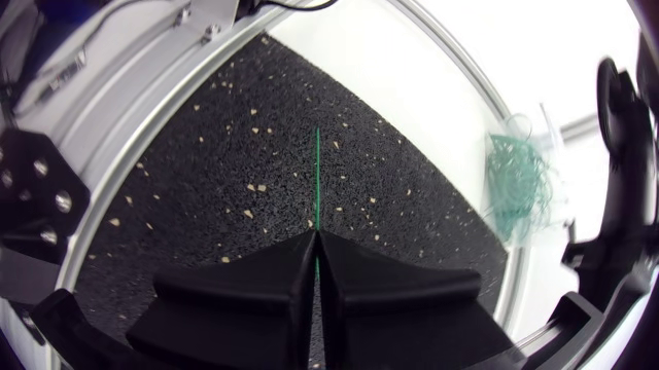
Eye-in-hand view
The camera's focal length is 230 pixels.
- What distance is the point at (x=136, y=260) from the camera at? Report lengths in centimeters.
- The point at (x=136, y=260) sits about 12 cm away.
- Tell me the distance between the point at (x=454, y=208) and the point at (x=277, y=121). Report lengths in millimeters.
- About 256 mm, straight-line.
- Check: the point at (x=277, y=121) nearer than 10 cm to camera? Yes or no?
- No
